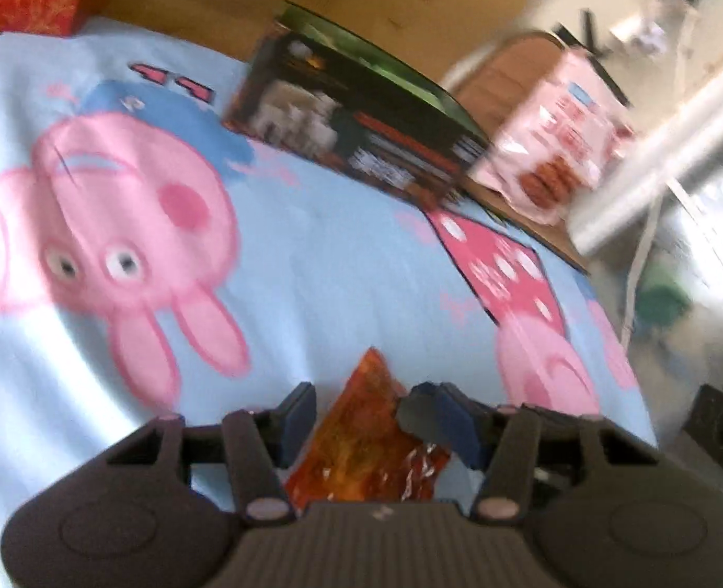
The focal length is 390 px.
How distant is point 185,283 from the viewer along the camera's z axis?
0.520 ft

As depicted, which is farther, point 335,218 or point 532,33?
point 532,33

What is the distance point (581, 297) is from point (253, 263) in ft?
1.507

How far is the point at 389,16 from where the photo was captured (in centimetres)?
35.2

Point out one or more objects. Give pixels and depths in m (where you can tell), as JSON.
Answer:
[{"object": "bedsheet", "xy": [321, 277], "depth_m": 0.210}, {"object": "orange snack packet", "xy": [368, 444]}]

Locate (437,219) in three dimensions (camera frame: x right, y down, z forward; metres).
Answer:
(0.066, -0.065, 0.336)

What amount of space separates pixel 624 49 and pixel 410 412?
0.565 meters

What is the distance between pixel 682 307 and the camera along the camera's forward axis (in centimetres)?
51.4

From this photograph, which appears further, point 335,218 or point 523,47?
point 523,47

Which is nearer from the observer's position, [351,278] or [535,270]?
[351,278]

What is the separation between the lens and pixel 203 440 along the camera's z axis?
0.086 m

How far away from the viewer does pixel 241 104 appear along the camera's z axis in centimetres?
22.9

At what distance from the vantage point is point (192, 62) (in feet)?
0.886

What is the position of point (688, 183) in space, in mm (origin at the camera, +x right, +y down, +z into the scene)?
(604, -212, 513)

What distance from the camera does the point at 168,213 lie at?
173mm

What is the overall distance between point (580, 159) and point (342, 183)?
35.3 cm

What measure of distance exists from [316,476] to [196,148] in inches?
7.59

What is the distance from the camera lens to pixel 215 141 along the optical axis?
22.4 cm
